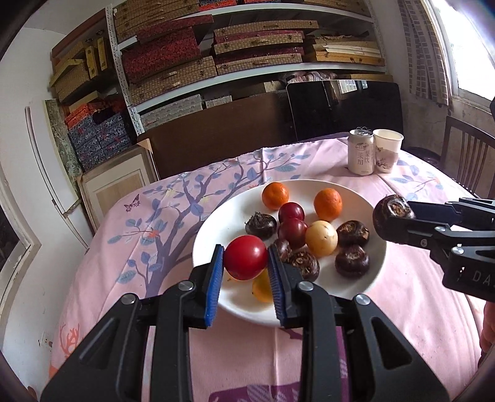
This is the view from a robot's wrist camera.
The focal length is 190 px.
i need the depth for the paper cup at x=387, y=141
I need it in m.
About 0.290 metres.
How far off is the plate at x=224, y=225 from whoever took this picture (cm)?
Its depth is about 30.1 centimetres.
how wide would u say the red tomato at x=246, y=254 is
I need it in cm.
It measures about 3.0 centimetres.
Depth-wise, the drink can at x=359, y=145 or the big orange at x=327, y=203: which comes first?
Closer: the big orange
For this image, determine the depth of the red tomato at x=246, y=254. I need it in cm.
About 11.2 centimetres from the camera.
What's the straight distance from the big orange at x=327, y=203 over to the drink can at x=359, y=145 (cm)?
Estimated: 18.0 centimetres.
